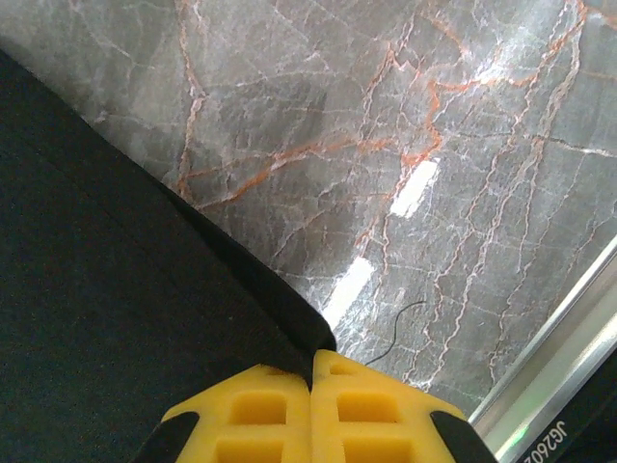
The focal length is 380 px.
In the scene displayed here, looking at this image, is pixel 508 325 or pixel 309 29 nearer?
pixel 309 29

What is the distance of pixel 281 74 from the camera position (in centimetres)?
10.6

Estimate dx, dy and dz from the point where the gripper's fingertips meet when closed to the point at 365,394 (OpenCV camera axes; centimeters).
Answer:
(1.0, -0.4, -2.3)

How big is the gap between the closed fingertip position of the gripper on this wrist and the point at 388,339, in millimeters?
48

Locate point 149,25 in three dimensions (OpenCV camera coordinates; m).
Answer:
(-0.043, -0.054, 0.099)

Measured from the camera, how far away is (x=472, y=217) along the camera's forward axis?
0.405ft

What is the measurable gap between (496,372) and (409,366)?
0.035 meters

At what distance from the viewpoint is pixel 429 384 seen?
0.140m

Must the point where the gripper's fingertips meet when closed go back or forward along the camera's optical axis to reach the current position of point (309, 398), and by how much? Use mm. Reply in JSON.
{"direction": "back", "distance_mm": 26}

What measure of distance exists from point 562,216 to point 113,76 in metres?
0.146

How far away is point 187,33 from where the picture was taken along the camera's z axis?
101 mm

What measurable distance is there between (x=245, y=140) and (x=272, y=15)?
0.112ft

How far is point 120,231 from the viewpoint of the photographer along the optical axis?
109 mm

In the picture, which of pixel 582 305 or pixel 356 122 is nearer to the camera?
pixel 356 122

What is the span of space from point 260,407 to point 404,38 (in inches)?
3.99

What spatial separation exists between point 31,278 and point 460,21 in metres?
0.147

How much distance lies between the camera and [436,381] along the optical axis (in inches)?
5.53

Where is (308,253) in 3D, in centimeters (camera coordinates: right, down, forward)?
(-0.1, 0.8, 12.1)

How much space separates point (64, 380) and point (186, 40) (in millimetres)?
113

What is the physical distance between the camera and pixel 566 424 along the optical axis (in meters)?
0.150

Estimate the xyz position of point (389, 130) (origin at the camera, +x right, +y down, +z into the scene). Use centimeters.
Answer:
(2.3, -2.9, 11.3)

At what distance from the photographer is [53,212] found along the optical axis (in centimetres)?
10.7

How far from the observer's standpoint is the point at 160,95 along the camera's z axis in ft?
0.341

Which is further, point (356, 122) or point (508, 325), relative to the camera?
point (508, 325)

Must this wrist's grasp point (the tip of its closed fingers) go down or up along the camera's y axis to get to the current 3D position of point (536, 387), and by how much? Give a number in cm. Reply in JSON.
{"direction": "down", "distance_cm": 2.7}
